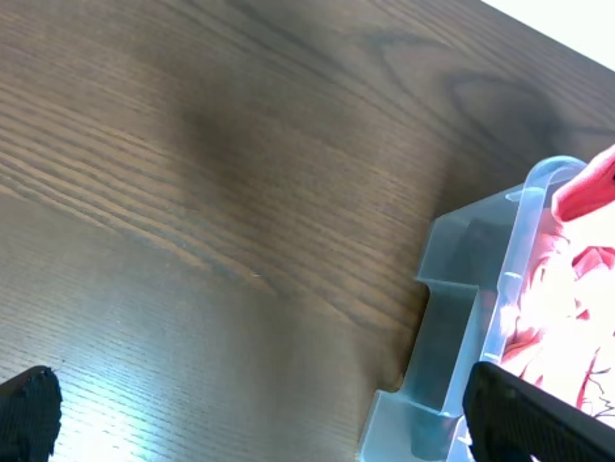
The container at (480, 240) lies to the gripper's right.
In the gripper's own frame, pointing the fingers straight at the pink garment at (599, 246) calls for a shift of 20.7 cm to the right and 4.3 cm down.
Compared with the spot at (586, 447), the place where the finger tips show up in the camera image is higher.
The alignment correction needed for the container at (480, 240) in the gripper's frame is 17.4 cm to the right and 7.2 cm down.
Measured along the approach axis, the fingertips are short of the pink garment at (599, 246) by 15.1 cm.
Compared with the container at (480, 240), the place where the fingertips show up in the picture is lower.
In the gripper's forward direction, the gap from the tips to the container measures 21.8 cm.
